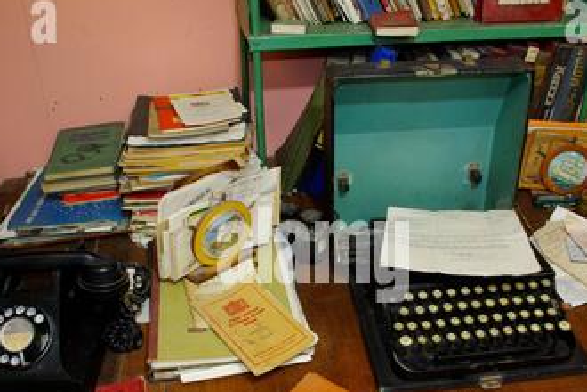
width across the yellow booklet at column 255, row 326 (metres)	0.09
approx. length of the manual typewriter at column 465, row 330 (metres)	0.28
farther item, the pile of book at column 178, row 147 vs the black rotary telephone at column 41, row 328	pile of book
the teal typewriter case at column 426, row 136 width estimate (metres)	0.31
